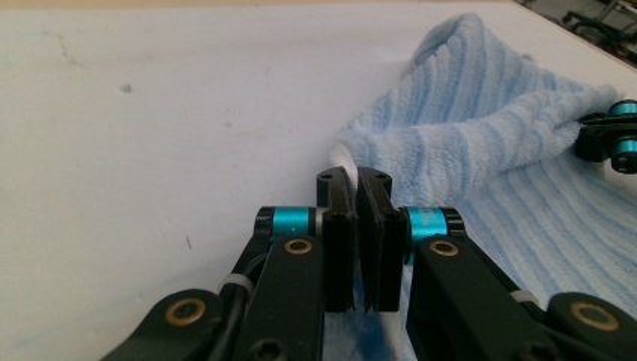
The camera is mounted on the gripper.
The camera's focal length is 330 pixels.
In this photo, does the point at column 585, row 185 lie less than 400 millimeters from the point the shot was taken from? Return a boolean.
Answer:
True
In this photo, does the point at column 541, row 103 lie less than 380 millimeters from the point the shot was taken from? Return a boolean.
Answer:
True
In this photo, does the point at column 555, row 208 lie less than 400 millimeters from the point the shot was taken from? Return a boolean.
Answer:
True
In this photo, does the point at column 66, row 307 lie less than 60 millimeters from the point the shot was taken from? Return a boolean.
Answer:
False
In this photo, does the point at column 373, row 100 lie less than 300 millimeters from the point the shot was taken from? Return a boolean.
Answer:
True
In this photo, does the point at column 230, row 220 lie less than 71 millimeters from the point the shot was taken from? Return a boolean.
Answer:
False
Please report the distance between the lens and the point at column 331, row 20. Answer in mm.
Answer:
~289 millimeters.
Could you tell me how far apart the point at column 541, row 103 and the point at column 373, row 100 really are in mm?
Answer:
~100 millimeters.
